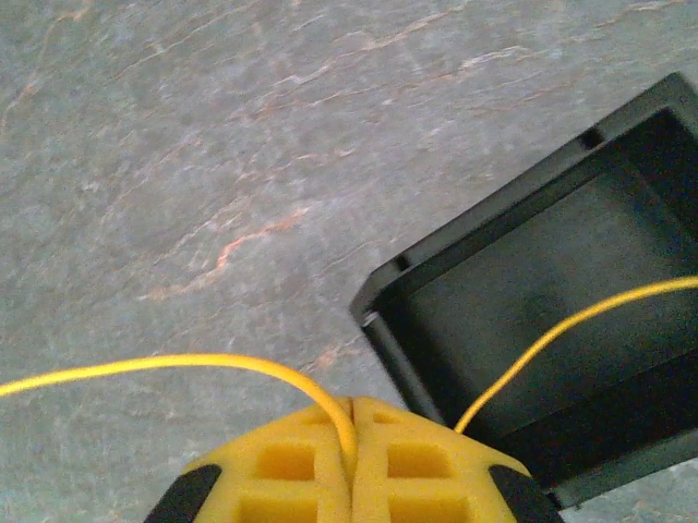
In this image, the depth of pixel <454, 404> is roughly 246 mm.
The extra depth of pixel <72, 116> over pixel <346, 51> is 115 mm.
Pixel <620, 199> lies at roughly 223 mm from the camera.
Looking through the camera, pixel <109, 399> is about 384 mm away.
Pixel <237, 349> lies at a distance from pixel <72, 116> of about 284 mm.
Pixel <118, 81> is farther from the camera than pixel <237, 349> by 53 mm.
